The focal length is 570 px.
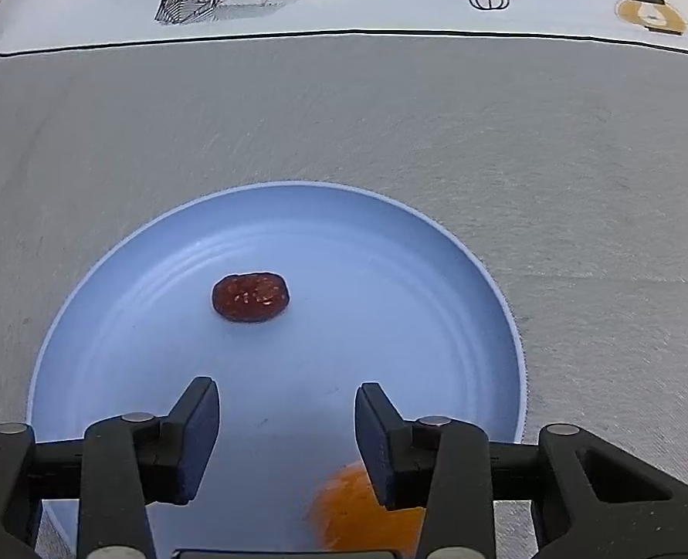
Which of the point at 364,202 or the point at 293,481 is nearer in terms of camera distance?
the point at 293,481

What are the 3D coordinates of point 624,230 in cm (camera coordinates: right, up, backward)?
(14.4, 2.4, -27.1)

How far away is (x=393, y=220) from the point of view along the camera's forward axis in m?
0.263

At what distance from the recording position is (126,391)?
238 mm

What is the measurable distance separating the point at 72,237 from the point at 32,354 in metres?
0.075

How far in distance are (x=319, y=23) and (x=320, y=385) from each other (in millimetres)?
286

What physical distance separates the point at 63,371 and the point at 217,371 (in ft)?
0.226

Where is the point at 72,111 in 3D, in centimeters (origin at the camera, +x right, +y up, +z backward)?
(-19.2, 12.0, -36.9)

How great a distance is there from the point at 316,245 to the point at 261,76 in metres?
0.158

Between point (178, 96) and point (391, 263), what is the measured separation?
205 mm

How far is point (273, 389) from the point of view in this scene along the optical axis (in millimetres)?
237

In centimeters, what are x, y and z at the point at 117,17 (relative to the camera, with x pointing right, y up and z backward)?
(-19.4, 22.9, -44.0)

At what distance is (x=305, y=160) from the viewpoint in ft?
1.044

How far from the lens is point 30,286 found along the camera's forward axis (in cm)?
28.0

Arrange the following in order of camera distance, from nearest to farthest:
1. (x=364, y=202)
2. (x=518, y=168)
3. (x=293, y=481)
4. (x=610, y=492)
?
(x=610, y=492) → (x=293, y=481) → (x=364, y=202) → (x=518, y=168)

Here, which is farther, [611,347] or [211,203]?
[211,203]

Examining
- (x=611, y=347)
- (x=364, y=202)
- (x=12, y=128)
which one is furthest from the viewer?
(x=12, y=128)

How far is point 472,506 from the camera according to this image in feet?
0.236

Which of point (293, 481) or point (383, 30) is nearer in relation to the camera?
point (293, 481)

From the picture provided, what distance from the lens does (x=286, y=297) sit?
0.250 metres

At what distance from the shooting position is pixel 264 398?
235mm

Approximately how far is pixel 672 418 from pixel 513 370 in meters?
0.079

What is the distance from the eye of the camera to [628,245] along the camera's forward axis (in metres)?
0.266
